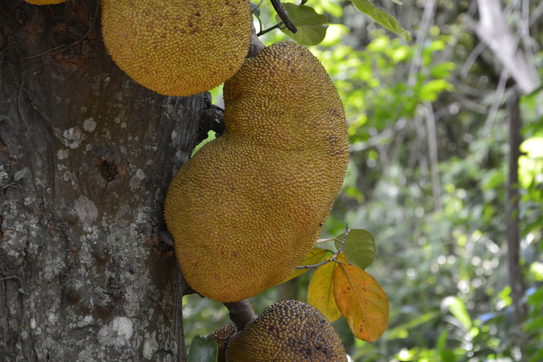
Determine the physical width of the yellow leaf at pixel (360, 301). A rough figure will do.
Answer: 8 cm
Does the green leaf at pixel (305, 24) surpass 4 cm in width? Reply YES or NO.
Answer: YES
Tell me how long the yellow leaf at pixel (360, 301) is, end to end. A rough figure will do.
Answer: 14 cm
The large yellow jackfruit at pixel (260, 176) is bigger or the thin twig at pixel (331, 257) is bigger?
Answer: the large yellow jackfruit
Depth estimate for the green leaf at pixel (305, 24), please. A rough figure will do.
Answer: 121 cm
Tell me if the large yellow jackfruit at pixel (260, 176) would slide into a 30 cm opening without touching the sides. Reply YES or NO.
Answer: YES
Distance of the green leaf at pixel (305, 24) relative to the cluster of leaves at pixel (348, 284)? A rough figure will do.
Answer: 43 cm
